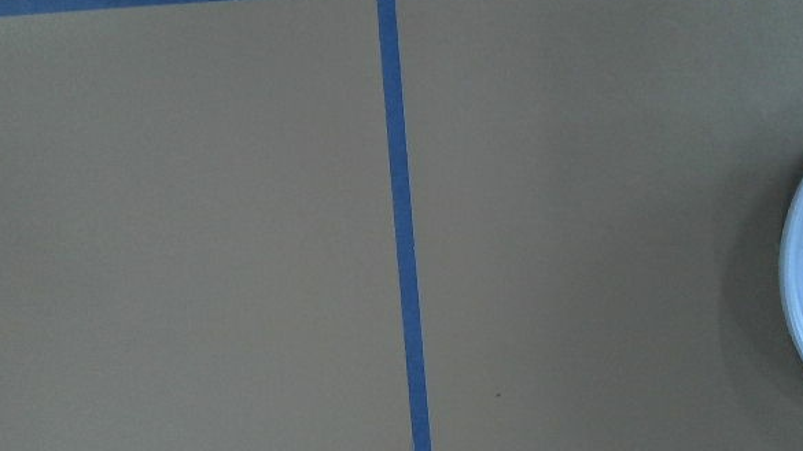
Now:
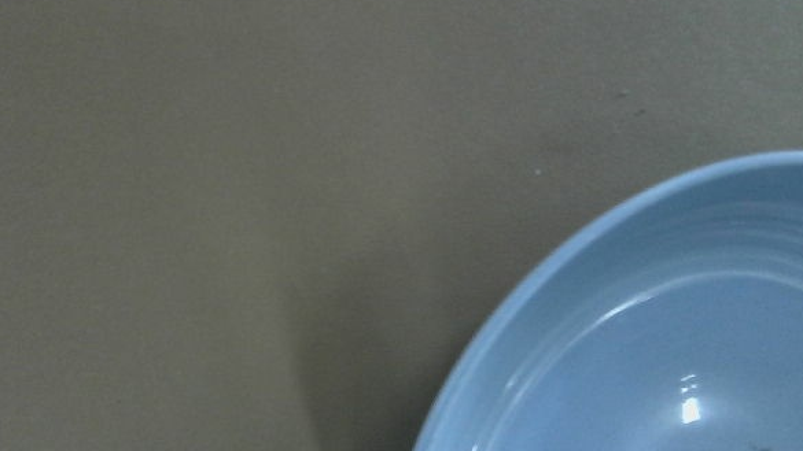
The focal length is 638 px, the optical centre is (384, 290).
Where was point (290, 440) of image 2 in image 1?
[702, 234]
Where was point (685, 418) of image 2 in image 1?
out of view
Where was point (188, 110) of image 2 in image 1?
[687, 95]
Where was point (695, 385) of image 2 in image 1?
out of view
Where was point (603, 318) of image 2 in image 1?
out of view
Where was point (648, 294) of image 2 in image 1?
out of view
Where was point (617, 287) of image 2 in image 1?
out of view
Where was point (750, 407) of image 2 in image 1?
out of view
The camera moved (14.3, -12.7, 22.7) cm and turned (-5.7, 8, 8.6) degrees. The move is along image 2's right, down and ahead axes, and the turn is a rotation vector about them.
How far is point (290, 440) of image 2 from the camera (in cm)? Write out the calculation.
Same point in image 1: (702, 234)
Lens distortion: small
With the camera's turn undone = (702, 234) rotated by (5.7, -8, -8.6) degrees = (586, 135)
Disparity in y = 135 - 440 = -305 px
Pixels from centre = 135 - 290 = -155 px
Depth = (focal length · move down - pixels from centre · move ahead) / disparity = (638 · (-12.7) - (-155) · 22.7) / (-305) = (-8102.6 - (-3518.5)) / (-305) = -4584.1 / (-305) = 15.0 cm
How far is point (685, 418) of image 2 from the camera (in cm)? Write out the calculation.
Same point in image 1: out of view, so can't triangulate
Depth by eye ≈ 16.6 cm
